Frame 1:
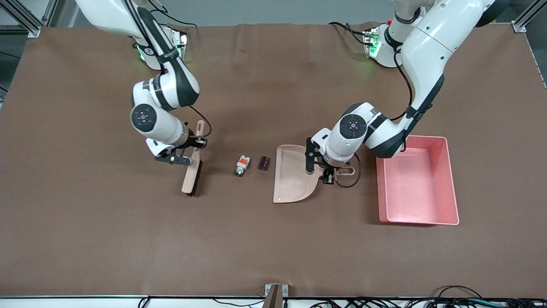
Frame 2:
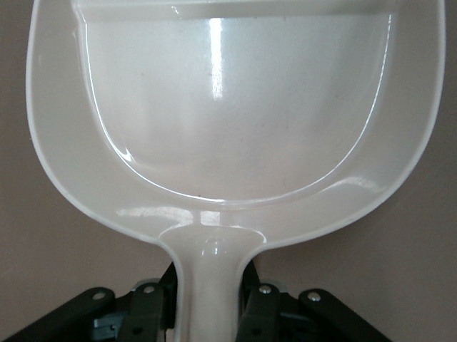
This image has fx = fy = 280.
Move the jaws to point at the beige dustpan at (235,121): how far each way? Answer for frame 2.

Right: 0.5 inches, up: 3.7 inches.

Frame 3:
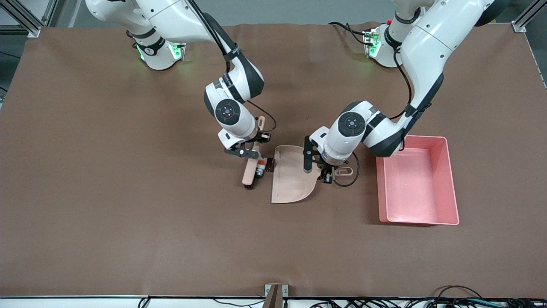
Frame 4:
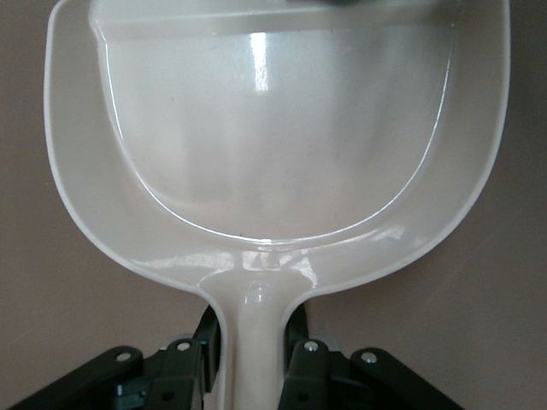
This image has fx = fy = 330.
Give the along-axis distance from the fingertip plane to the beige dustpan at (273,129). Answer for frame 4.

1.3 inches.

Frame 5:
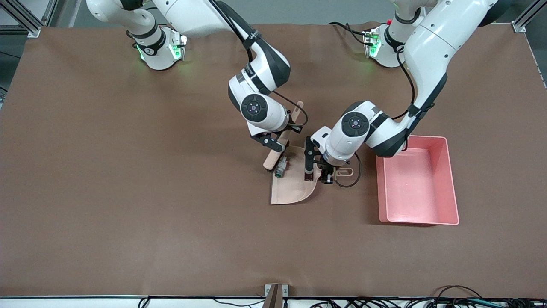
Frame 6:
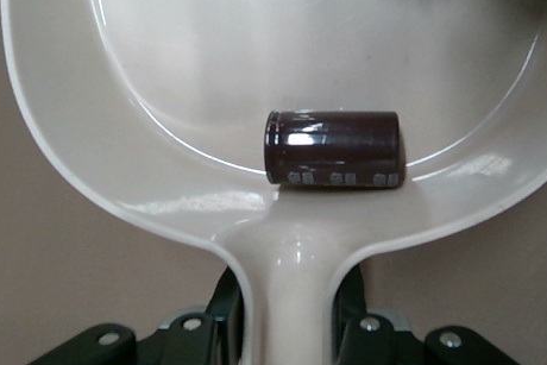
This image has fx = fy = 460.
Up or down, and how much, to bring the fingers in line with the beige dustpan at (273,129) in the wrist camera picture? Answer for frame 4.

Up: 4.1 inches.

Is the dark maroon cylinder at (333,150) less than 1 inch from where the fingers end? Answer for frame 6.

No.

